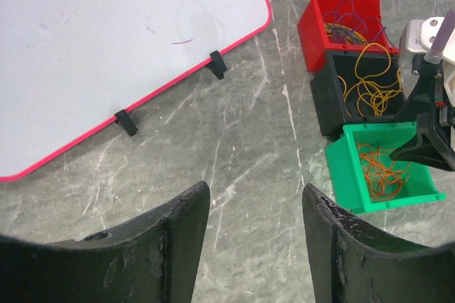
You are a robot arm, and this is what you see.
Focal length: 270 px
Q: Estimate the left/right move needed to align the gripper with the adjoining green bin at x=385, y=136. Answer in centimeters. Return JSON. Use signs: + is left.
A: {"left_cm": -18.9}
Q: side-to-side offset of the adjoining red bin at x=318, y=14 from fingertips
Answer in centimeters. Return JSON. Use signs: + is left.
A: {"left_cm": -8.3}
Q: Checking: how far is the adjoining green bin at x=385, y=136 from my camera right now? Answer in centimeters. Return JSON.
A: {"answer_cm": 42.4}
